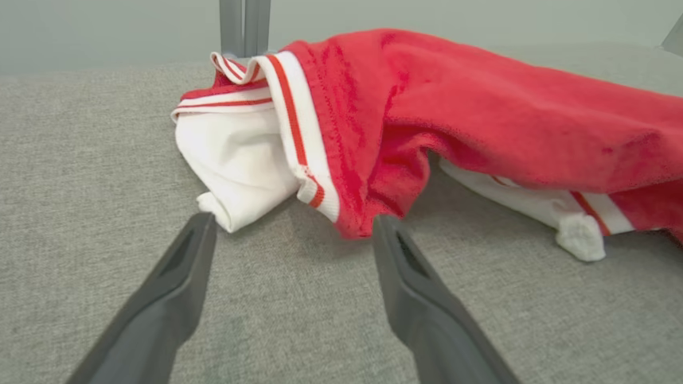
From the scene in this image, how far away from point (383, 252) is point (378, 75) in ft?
0.298

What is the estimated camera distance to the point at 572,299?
17.3 cm

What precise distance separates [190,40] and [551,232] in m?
0.531

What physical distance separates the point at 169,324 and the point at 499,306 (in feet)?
0.437

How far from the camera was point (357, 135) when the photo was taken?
0.153 m

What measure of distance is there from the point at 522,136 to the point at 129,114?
203mm

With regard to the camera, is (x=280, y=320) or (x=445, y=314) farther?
(x=280, y=320)

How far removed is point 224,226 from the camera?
0.502 ft

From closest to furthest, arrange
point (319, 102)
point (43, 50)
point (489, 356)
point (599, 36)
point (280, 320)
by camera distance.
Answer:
1. point (489, 356)
2. point (280, 320)
3. point (319, 102)
4. point (43, 50)
5. point (599, 36)

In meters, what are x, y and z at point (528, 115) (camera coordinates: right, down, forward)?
(0.066, -0.028, 0.151)

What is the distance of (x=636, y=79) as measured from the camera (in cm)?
40.2

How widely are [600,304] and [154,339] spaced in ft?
0.587

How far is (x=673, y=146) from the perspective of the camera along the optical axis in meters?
0.149

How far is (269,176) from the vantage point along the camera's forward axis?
0.173m

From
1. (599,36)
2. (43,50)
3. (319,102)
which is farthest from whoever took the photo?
(599,36)

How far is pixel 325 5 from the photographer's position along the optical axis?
60.5 centimetres

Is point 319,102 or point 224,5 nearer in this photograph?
point 319,102

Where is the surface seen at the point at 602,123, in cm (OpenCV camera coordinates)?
(9.4, -2.5, 15.5)

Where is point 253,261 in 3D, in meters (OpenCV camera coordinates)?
(-0.035, 0.028, 0.152)

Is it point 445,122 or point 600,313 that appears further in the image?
point 600,313

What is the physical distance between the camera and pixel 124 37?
50.4 centimetres

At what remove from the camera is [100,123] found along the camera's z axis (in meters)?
0.203

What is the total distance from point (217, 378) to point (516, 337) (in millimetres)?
110
